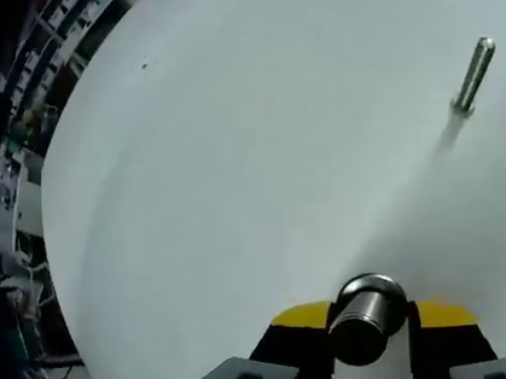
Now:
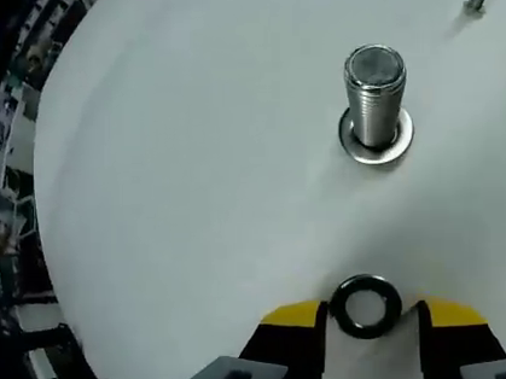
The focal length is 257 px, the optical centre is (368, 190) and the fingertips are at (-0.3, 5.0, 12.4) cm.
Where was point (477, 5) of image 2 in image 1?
[466, 104]
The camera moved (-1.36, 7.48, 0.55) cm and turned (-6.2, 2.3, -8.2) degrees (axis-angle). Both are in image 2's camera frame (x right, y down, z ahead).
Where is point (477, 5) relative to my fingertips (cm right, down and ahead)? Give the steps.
Same point in image 1: (466, 104)
Lens distortion: too large to triangulate
Depth by eye ≈ 14.3 cm
Right of the camera ≈ 8.2 cm
Down from the camera ≈ -14.0 cm
Offset = (right, down, depth) - fingertips = (8.2, -14.0, 14.3) - (-0.3, 5.0, 12.4) = (8.5, -19.0, 1.9) cm
Between the fingers? no
